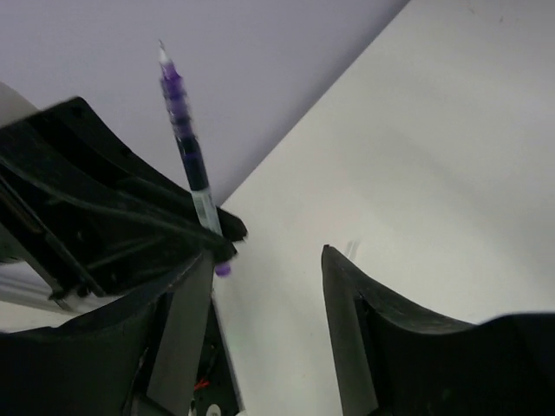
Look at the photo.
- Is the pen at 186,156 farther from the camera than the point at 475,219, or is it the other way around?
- the point at 475,219
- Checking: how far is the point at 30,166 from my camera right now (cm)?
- 15.3 cm
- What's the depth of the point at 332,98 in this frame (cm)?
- 57.3 cm
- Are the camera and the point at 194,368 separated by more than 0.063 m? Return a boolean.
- true
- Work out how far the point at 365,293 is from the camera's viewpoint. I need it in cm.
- 9.2 cm
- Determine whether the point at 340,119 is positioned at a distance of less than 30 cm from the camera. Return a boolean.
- false
